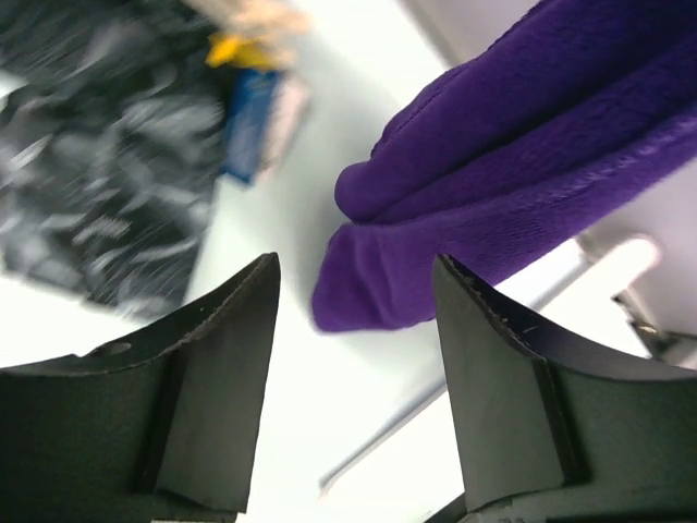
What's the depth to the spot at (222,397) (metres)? 0.100 metres.
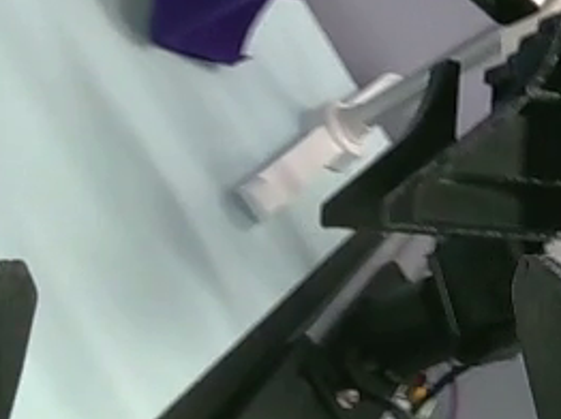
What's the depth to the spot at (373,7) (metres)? 0.879 metres.
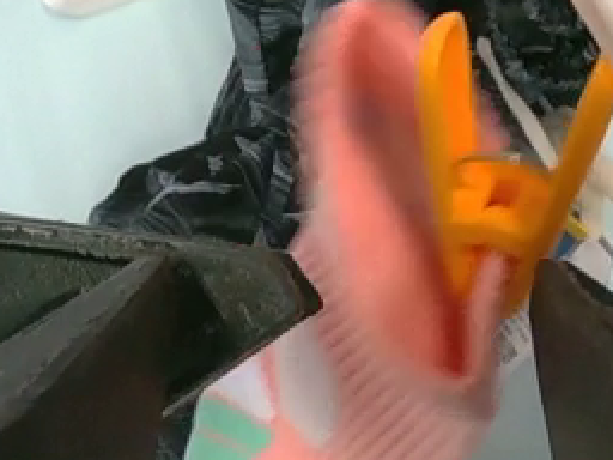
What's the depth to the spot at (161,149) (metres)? 0.573 metres.
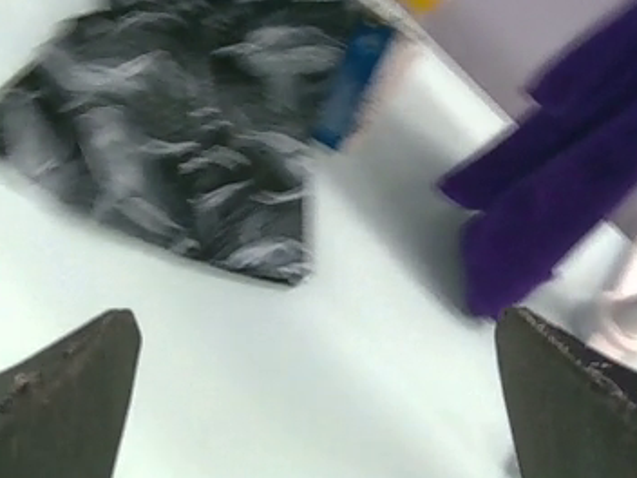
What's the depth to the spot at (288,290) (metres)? 0.484 metres.
